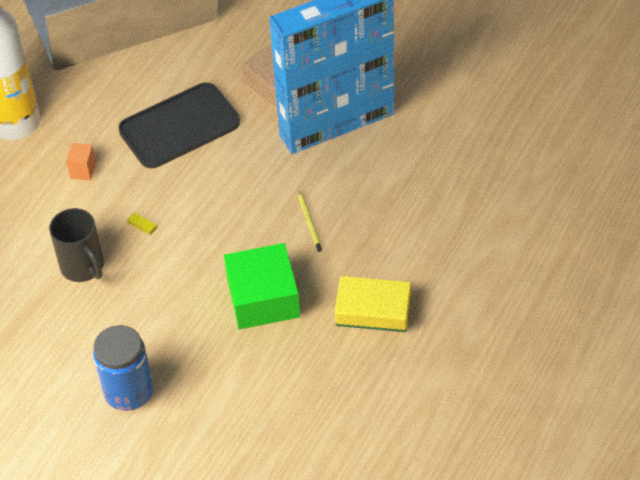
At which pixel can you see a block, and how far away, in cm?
(81,161), 273.7 cm

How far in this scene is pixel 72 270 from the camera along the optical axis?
102.93 inches

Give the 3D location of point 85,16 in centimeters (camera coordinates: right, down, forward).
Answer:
(-40.6, -38.7, 279.6)

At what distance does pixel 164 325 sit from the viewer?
2.580 meters

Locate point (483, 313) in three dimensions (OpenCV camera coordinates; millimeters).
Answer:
(260, 117, 2571)

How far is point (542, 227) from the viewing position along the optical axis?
267.3 cm

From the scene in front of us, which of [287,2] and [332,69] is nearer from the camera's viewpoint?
[332,69]

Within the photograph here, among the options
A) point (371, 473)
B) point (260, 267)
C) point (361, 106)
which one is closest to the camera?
point (371, 473)

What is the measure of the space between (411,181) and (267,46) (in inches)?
14.85

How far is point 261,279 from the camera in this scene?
2.545 m

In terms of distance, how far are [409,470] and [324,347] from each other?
256 millimetres

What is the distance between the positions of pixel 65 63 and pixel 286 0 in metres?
0.430

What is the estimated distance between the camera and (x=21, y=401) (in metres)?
2.502

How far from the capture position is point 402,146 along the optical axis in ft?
9.162

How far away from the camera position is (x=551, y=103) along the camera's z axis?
2.841 m

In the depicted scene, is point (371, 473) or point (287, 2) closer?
point (371, 473)

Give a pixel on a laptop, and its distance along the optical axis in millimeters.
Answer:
(110,25), 2860 millimeters

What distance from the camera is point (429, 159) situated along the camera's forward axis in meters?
2.772

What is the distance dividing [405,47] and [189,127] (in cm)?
42.6
